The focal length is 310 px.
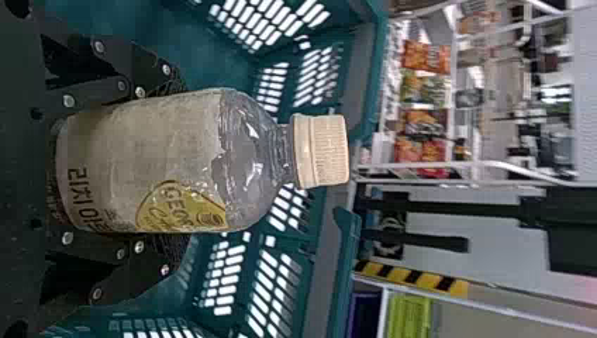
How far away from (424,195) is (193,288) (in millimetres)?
1897

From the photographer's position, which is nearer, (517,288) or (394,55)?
(394,55)

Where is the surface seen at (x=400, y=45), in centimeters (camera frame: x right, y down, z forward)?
(47.2, -59.1, 147.5)

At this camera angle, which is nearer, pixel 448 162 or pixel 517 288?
pixel 448 162

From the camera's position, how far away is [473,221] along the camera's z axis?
1.821 metres

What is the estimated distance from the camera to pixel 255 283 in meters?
0.376

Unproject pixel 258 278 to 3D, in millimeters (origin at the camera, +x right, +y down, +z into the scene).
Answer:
(-55, 137, 377)

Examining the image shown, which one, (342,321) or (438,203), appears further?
(438,203)

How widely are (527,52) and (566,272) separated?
12.186ft

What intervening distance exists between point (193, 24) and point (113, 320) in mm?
402

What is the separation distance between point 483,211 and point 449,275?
885 millimetres

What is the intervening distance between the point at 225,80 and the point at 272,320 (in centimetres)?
35.5

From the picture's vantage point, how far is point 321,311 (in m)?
0.305

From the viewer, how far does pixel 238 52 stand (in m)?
0.505

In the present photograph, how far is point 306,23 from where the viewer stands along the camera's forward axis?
42.4cm

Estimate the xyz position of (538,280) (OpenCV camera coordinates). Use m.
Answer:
(1.214, 0.584, 1.561)

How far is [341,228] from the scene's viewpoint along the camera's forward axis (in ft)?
1.054

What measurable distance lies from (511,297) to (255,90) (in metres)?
1.798

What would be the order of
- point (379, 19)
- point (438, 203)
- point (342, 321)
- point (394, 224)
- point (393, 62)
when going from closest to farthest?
point (342, 321)
point (379, 19)
point (438, 203)
point (393, 62)
point (394, 224)

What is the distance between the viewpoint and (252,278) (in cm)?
38.3

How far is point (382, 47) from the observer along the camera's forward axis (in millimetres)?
379

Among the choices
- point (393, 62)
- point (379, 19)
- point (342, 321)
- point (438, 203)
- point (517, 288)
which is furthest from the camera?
point (517, 288)

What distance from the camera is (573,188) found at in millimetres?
1030
